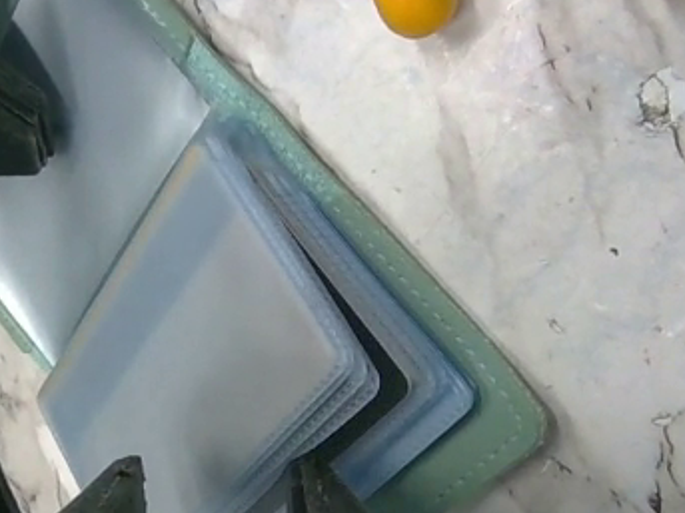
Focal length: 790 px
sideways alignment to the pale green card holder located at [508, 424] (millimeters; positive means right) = 52
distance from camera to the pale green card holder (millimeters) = 141
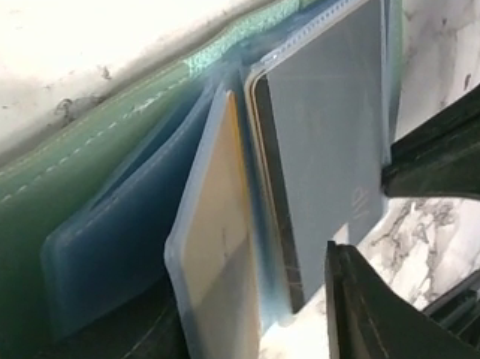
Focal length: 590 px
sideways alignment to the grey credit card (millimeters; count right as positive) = 11
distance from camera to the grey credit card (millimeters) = 157
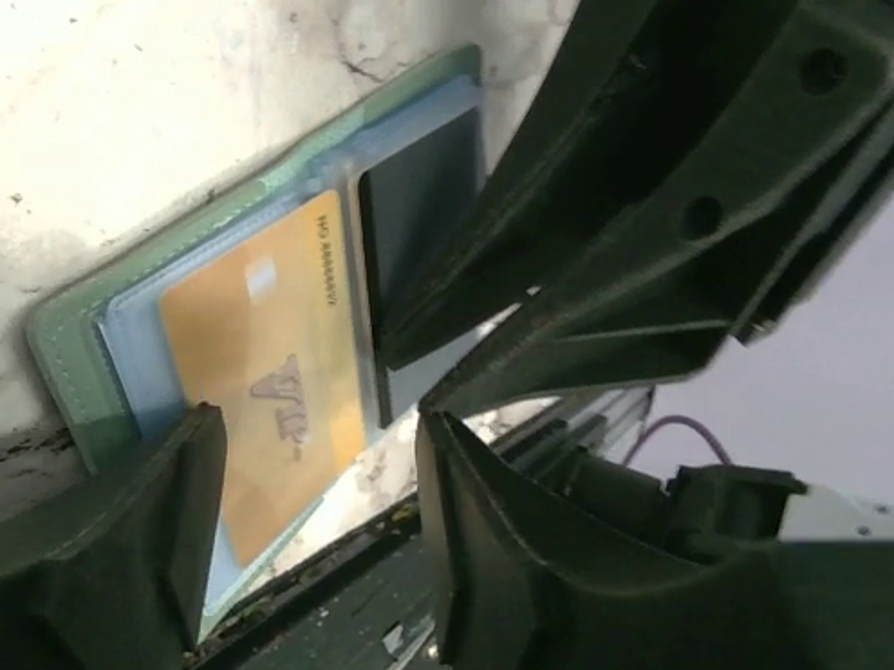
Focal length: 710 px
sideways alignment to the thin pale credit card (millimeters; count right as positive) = -14
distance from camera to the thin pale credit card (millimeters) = 159
